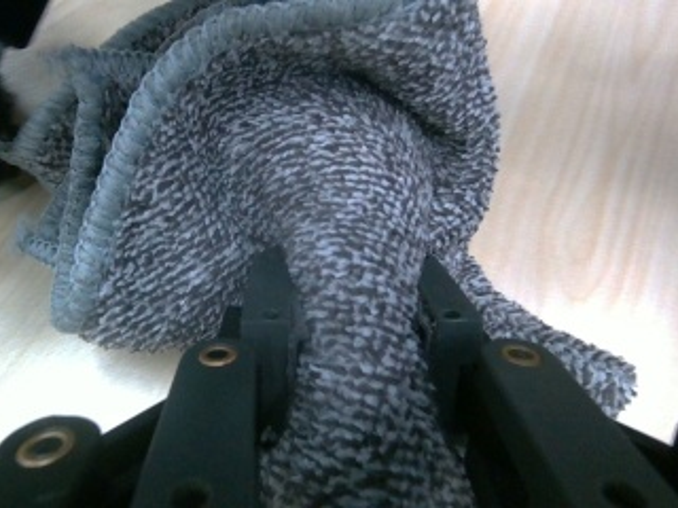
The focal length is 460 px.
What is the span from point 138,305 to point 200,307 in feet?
0.033

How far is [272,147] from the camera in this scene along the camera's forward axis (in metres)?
0.077

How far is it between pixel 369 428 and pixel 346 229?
3.0 centimetres

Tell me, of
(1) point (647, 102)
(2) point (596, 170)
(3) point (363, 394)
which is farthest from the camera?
(1) point (647, 102)

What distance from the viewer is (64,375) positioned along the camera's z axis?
103 mm

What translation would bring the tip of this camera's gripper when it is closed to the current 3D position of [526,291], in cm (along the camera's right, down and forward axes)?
(5.8, 0.4, 3.2)

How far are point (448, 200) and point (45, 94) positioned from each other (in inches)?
4.73

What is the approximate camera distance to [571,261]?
155mm

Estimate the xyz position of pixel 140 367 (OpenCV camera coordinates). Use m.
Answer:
(-0.048, 0.028, 0.108)

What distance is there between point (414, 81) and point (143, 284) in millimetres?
57

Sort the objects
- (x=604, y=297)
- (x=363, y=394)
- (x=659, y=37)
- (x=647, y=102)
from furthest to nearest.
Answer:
(x=659, y=37), (x=647, y=102), (x=604, y=297), (x=363, y=394)

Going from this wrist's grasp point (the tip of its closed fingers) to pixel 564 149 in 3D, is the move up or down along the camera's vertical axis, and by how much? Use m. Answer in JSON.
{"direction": "up", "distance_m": 0.046}

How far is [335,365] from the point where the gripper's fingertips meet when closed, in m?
0.051

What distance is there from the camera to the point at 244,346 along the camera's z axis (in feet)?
0.215

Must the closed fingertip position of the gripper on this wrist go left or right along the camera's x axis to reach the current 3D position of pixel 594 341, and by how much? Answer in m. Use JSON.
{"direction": "right", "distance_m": 0.077}

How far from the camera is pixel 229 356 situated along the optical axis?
0.064 metres

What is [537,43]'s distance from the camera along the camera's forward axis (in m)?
0.196

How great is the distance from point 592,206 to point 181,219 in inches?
5.82

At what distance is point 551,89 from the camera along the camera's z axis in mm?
187

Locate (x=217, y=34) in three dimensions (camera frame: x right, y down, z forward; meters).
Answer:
(-0.018, -0.032, 0.066)

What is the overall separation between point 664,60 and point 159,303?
0.239 meters

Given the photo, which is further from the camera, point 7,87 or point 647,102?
point 647,102

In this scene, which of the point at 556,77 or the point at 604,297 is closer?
the point at 604,297

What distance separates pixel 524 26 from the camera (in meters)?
0.198

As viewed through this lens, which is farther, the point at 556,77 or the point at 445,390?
the point at 556,77

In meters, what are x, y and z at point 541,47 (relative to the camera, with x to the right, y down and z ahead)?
(0.082, -0.085, 0.196)

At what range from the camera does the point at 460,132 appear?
0.090m
